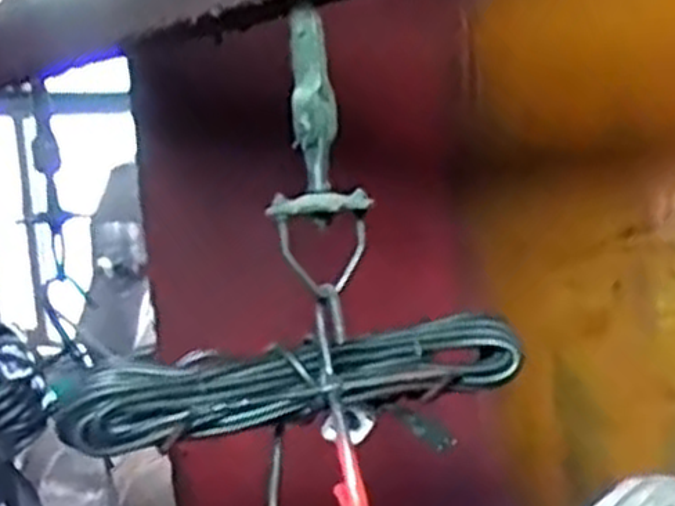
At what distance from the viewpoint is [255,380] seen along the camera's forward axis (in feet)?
2.469

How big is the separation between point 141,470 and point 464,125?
5.304 ft

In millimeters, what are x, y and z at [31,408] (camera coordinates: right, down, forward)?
(-259, 132, 858)

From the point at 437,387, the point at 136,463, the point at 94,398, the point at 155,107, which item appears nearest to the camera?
the point at 94,398

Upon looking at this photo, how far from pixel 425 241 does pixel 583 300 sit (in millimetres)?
338

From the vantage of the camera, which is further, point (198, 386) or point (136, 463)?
point (136, 463)

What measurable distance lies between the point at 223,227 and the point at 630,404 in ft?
2.355

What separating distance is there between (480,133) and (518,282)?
0.267 metres

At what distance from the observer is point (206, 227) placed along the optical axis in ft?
5.542

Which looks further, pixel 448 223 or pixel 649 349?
pixel 448 223

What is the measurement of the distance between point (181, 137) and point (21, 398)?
25.43 inches

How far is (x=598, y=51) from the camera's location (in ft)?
4.853

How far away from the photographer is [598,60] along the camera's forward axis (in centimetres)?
148.5

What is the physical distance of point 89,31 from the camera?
966mm

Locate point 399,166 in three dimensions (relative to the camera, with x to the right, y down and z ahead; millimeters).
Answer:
(106, -148, 1740)

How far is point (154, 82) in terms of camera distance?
1236mm

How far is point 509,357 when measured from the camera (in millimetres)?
802

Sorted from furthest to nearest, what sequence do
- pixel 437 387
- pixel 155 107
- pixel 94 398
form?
pixel 155 107
pixel 437 387
pixel 94 398

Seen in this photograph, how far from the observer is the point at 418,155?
170.2 centimetres

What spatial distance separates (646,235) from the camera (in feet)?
4.538

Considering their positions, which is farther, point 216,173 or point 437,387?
point 216,173

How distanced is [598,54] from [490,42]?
0.169m

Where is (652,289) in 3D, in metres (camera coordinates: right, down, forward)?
(0.431, 0.050, 1.375)
